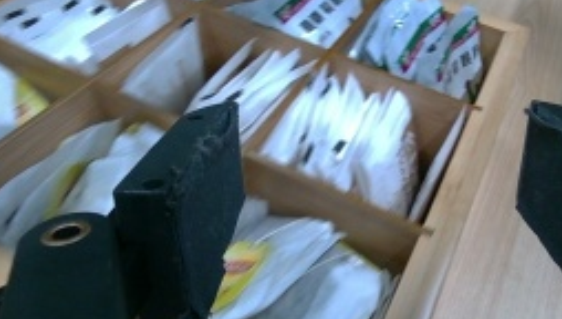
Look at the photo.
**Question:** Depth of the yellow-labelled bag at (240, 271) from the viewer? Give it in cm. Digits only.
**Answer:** 15.1

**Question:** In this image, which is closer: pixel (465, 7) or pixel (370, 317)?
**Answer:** pixel (370, 317)

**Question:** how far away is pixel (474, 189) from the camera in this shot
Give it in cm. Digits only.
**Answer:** 16.5

